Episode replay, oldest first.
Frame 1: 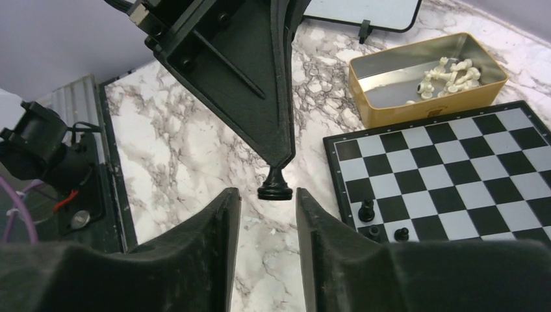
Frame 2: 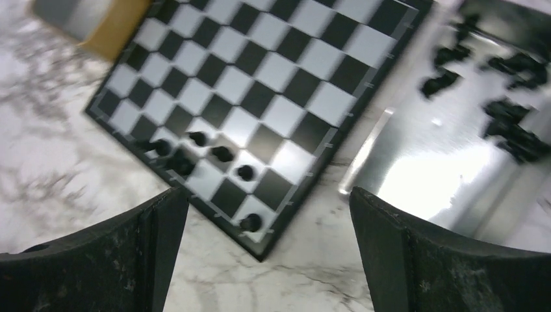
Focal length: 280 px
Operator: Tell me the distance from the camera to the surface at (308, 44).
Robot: 27.2 cm
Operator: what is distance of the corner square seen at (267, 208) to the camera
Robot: 26.4 cm
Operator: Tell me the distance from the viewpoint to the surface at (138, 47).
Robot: 32.7 cm
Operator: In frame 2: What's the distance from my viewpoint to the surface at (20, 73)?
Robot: 39.8 cm
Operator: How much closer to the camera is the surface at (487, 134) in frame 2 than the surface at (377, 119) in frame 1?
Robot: 16.3 cm
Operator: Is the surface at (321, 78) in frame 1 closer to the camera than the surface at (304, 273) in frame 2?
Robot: no
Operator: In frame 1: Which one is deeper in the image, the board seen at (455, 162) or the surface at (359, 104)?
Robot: the surface at (359, 104)
